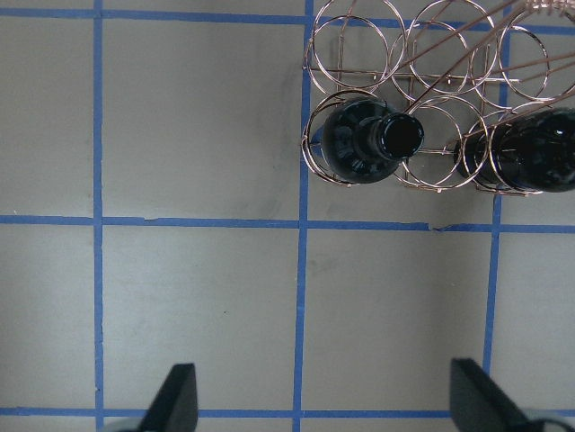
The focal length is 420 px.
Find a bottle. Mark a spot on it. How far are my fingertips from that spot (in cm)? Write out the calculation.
Where the fingertips would meet: pixel (321, 369), depth ≈ 16.0 cm
Bottle: pixel (368, 137), depth ≈ 27.2 cm
Ahead = object depth − fingertip depth = 27.2 − 16.0 = 11.2 cm
Right of the fingertips ≈ 3.9 cm
Down from the fingertips ≈ -11.0 cm
Distance = √(ahead² + right² + down²) = √(11.2² + 3.9² + (-11.0)²) = 16.2 cm
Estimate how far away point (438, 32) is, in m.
0.489
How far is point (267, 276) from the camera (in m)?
0.507
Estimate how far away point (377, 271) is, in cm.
51.2
